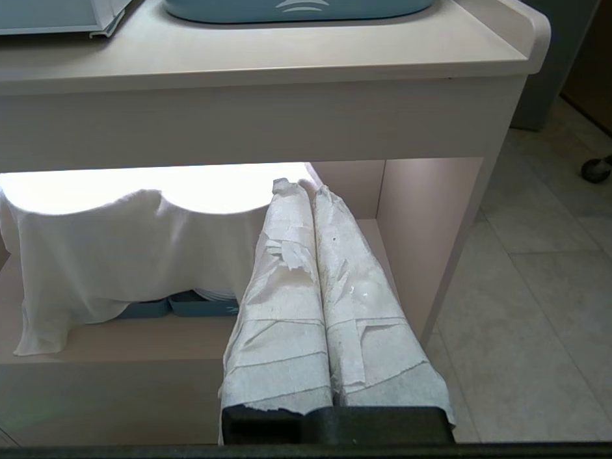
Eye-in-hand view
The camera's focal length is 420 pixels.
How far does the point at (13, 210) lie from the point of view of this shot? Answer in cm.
62.2 centimetres
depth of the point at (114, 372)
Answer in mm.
720 millimetres
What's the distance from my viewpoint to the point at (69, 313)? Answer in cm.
70.7 centimetres
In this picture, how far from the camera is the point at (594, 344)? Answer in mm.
1240 millimetres
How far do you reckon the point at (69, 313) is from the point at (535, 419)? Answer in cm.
109.3 centimetres
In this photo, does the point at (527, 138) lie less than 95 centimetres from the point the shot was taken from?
No
